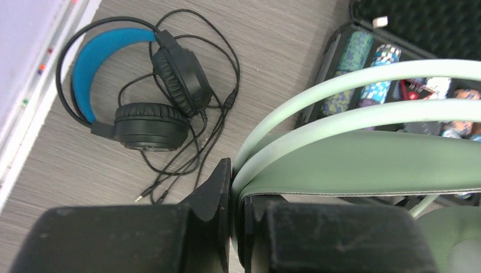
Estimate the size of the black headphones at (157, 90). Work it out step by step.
True size ≈ 19.9 cm
Edge pixels: (71, 84), (211, 94)
Size in the image = √((211 − 71)² + (94 − 84)²) = 140 px
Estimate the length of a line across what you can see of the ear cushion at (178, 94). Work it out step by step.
True size ≈ 8.5 cm
Edge pixels: (157, 60), (192, 116)
Size in the image = √((192 − 157)² + (116 − 60)²) = 66 px
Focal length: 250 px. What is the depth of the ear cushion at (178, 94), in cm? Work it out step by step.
Depth = focal length × true size / size in the image = 250 × 8.5 / 66 = 32.2 cm
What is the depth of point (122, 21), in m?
0.401
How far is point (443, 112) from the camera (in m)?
0.086
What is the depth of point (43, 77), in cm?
40.3
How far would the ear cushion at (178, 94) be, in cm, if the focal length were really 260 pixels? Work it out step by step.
Depth = focal length × true size / size in the image = 260 × 8.5 / 66 = 33.5 cm
